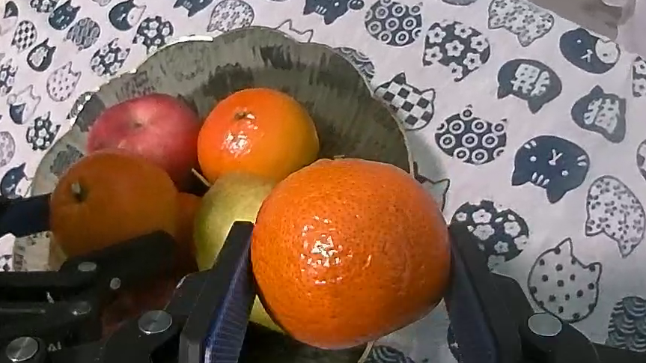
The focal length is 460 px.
The orange at column 348, row 243 is approximately 0.045m in width.
